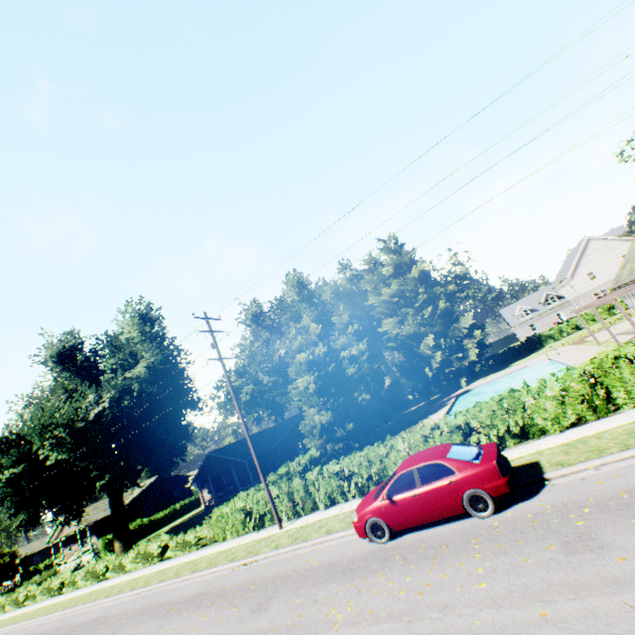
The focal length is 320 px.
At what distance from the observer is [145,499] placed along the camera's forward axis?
46.2 metres

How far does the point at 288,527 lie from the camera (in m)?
14.8

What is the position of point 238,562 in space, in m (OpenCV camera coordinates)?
(-3.28, 10.16, 13.20)

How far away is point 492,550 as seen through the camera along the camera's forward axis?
259 inches

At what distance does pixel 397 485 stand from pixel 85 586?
29649 mm

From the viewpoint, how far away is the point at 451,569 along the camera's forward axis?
659cm

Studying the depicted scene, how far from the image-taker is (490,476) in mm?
7965

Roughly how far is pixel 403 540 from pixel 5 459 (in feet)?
109

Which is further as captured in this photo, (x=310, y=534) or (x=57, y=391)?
(x=57, y=391)

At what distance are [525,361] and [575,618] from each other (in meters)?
40.0

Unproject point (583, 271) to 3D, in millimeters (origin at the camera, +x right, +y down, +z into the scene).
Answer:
(42976, -7443, 51219)

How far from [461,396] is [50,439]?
39125 millimetres

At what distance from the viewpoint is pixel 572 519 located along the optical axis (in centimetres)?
638

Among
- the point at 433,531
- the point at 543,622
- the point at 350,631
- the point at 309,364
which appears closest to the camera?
the point at 543,622

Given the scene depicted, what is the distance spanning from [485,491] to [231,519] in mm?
14697

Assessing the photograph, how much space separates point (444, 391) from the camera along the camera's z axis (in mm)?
48062

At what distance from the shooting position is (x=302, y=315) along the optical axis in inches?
1858

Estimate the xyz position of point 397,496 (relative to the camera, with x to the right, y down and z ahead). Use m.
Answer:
(2.27, 5.09, 9.03)

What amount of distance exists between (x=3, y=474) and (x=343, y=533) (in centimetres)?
3088

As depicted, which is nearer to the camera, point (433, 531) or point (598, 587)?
point (598, 587)

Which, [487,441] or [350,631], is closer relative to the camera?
[350,631]

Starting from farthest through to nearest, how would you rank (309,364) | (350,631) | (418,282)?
(418,282) → (309,364) → (350,631)

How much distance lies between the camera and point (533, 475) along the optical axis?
8703 mm
